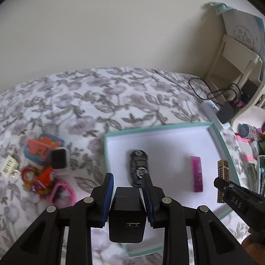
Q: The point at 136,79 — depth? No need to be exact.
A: It's about 41 cm away.
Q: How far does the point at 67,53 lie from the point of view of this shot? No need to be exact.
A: Depth: 38 cm.
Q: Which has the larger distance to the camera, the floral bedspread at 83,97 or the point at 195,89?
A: The point at 195,89 is the more distant one.
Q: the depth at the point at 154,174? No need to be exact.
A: About 23 cm.
